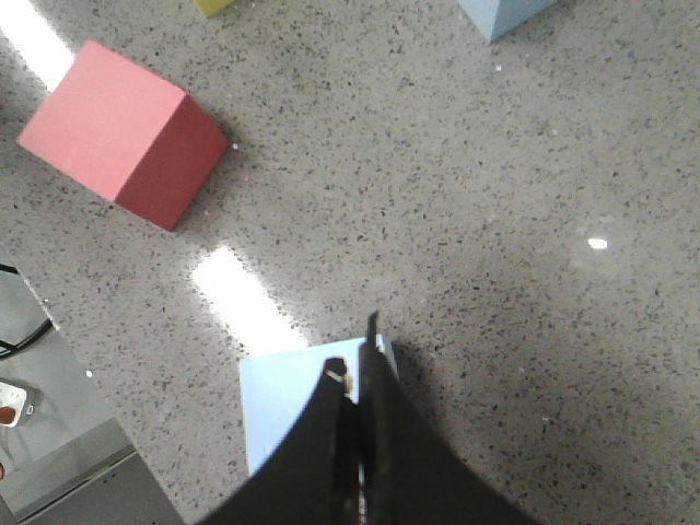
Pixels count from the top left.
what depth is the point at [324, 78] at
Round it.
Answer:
roughly 30 centimetres
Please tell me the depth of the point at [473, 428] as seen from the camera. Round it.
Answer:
roughly 26 centimetres
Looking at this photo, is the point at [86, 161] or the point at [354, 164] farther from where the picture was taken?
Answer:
the point at [354, 164]
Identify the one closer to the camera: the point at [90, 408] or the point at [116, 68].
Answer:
the point at [116, 68]
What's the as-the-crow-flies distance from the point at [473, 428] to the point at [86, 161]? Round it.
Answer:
roughly 22 centimetres
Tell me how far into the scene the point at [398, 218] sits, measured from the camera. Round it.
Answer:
roughly 28 centimetres
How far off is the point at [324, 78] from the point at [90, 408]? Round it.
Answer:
roughly 113 centimetres
